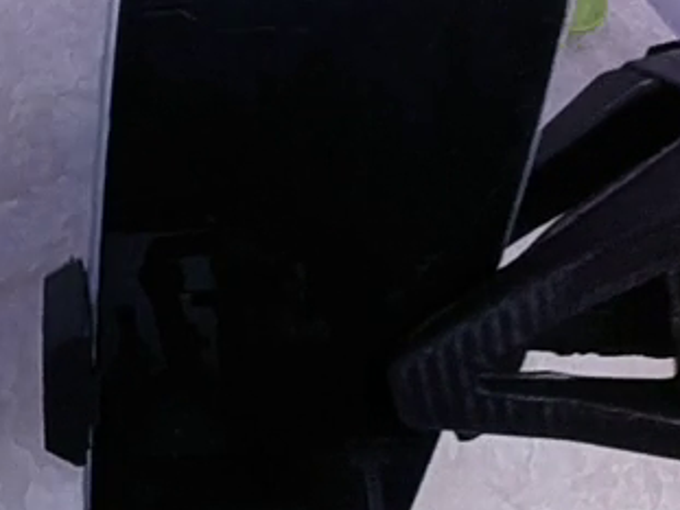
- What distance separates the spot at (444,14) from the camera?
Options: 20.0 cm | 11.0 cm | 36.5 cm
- 11.0 cm
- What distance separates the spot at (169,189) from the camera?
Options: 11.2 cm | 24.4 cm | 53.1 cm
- 11.2 cm
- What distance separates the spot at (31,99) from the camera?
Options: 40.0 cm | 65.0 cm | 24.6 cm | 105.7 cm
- 40.0 cm
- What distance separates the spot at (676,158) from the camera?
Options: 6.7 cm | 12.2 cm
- 12.2 cm
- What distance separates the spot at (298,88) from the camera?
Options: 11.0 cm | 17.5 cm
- 11.0 cm
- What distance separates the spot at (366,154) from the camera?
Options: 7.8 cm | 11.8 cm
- 11.8 cm
